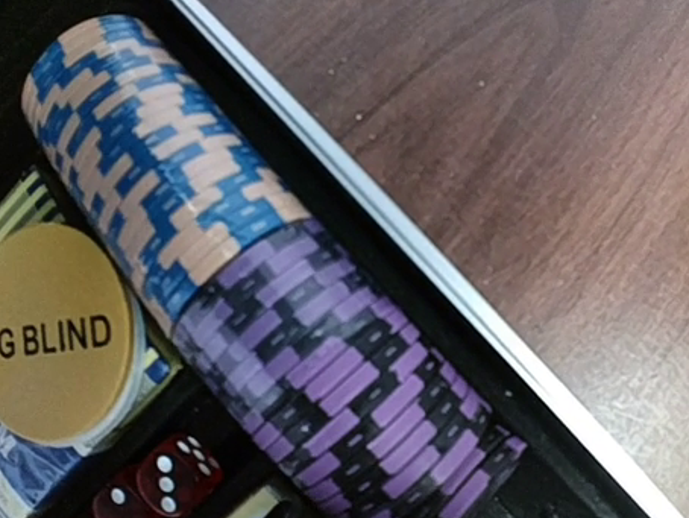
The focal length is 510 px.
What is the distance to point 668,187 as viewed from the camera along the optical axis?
12.7 cm

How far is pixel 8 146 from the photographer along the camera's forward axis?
0.109 m

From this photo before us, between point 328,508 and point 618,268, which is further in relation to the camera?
point 618,268

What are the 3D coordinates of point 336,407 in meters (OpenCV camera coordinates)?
(-0.002, 0.024, 0.081)

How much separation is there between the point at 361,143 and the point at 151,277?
69mm

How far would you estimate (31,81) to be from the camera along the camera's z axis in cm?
9.8

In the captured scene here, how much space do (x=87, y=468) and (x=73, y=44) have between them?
96 mm

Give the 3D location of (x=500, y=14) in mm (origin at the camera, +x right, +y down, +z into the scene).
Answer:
(46, -75, 139)

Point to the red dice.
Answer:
(166, 477)

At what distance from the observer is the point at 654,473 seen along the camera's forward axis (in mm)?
114

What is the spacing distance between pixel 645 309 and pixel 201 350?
0.371 ft

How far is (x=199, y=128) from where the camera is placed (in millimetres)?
96

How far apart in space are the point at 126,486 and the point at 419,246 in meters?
0.087

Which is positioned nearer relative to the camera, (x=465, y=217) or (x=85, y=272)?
(x=85, y=272)

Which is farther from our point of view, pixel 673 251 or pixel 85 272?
pixel 673 251

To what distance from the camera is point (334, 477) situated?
81mm

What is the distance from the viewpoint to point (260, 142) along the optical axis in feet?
0.348

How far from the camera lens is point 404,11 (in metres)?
0.141
